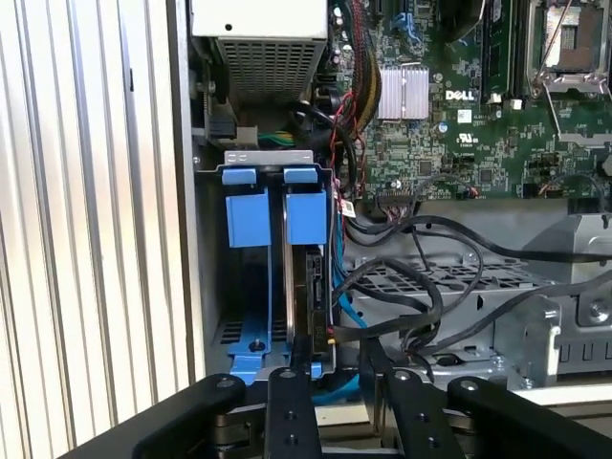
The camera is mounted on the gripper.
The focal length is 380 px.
Question: Tell me: the spot at pixel column 189, row 279 or the spot at pixel column 174, row 369, which is nearer the camera?
Answer: spot at pixel column 189, row 279

Question: The spot at pixel column 126, row 364 is how far from the camera? [centimeters] Leave out the unit.
Answer: 33.3

Question: Compute the norm of the vector from the spot at pixel column 34, row 347 to the spot at pixel column 16, row 253. [centimeters] Leave out the unit.
Answer: 8.2

Question: From this vantage point, how far off is the spot at pixel column 96, row 143? [centimeters] Leave out the unit.
Answer: 31.4

Question: 20 centimeters — is the spot at pixel column 34, row 347 closer than that to the camera?
Answer: No.

